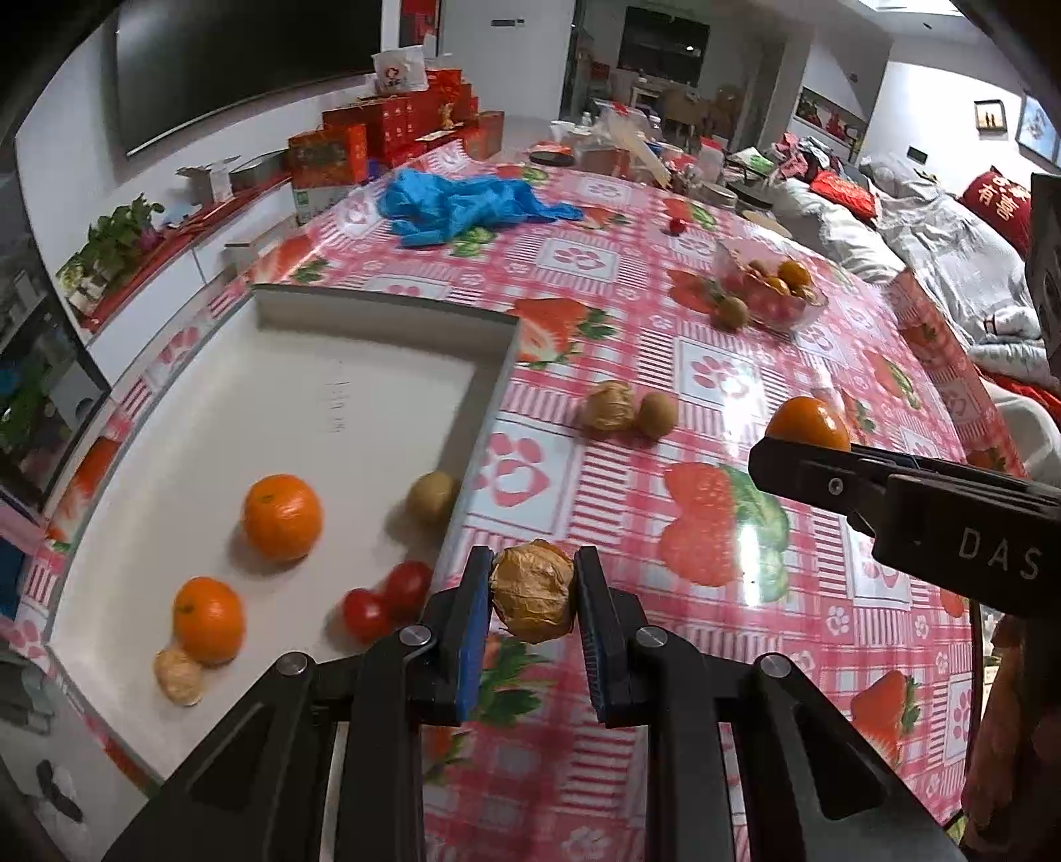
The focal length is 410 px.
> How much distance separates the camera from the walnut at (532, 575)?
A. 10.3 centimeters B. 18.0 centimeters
A
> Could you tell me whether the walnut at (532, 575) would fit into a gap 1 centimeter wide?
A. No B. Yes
A
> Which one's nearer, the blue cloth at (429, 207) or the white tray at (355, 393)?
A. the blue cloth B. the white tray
B
